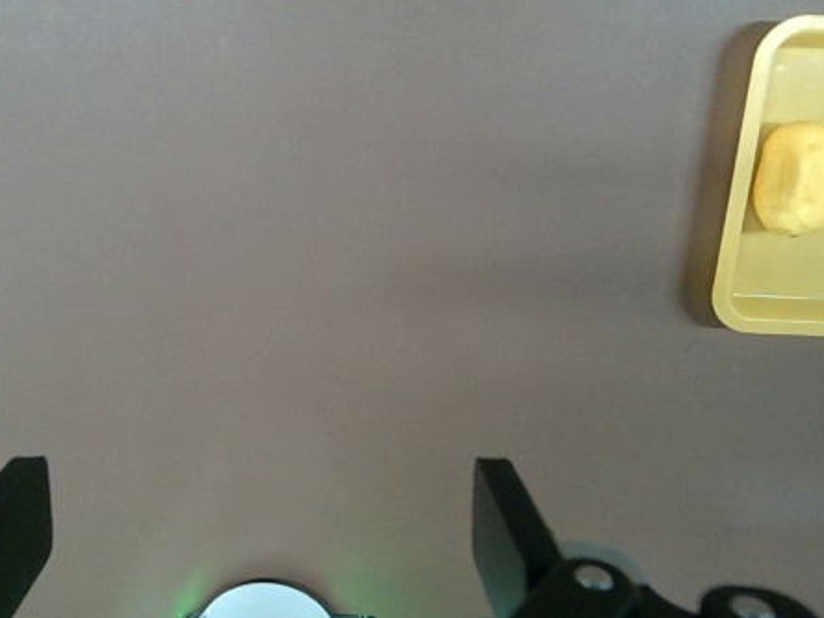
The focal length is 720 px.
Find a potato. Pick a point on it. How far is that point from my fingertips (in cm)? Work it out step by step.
Where the fingertips would meet: pixel (262, 506), depth ≈ 16.4 cm
Potato: pixel (800, 177), depth ≈ 56.5 cm
Ahead = object depth − fingertip depth = 56.5 − 16.4 = 40.1 cm
Right of the fingertips ≈ 40.1 cm
Down from the fingertips ≈ -10.7 cm
Total distance = √(ahead² + right² + down²) = √(40.1² + 40.1² + (-10.7)²) = 57.7 cm
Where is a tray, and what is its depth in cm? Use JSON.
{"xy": [804, 310], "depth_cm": 62.4}
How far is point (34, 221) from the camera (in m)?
0.647
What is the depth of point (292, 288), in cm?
64.9
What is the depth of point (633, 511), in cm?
68.4
